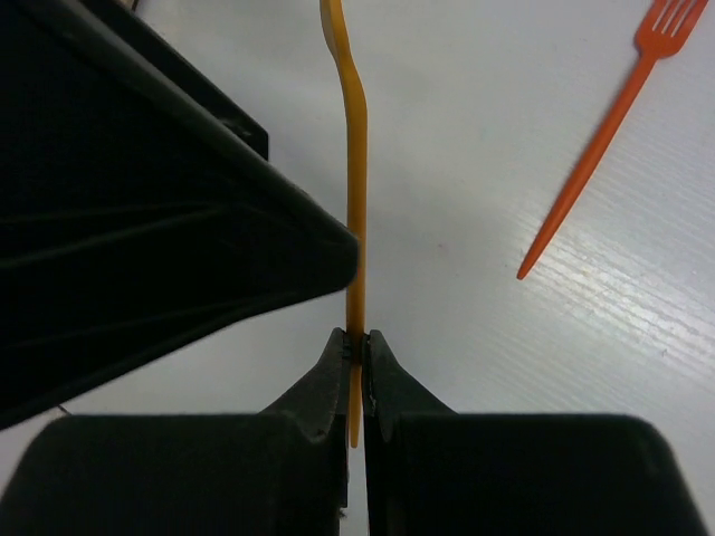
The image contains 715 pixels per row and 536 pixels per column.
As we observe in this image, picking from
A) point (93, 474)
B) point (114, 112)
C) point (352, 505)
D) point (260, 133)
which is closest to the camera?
point (93, 474)

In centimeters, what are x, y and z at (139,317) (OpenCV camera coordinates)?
(-3.8, 0.8, 7.6)

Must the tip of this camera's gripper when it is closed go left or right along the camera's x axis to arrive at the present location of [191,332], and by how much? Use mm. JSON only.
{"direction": "left", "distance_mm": 29}

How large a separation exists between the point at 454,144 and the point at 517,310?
0.10 metres

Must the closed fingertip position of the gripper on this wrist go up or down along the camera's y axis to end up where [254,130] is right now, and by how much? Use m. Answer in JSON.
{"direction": "up", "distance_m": 0.072}

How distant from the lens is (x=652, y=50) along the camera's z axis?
0.722ft

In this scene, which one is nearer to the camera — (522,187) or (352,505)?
(522,187)

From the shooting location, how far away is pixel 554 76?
0.774 ft

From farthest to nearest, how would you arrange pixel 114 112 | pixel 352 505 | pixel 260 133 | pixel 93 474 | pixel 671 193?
1. pixel 352 505
2. pixel 671 193
3. pixel 260 133
4. pixel 114 112
5. pixel 93 474

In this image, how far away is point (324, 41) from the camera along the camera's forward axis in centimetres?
27.0

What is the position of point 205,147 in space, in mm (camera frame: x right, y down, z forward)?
(-24, -19, 68)

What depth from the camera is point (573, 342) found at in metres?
0.24

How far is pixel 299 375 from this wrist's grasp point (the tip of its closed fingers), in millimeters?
149

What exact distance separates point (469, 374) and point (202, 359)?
0.18 m

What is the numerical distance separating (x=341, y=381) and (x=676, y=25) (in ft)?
0.82

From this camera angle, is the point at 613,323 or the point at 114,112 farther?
the point at 613,323

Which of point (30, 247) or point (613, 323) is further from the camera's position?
point (613, 323)

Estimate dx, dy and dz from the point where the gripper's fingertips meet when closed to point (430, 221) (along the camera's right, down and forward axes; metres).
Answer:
(0.045, -0.052, 0.110)

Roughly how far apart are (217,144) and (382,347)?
75mm

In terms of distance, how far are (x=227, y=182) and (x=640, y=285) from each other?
233 millimetres

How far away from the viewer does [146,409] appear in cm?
32.2

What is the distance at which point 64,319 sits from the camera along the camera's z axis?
70mm

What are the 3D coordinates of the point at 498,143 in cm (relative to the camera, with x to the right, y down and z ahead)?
(8.0, -7.2, 24.6)

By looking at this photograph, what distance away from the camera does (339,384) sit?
0.10m

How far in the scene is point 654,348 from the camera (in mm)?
229

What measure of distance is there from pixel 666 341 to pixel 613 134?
0.11 metres

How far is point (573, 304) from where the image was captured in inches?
9.39
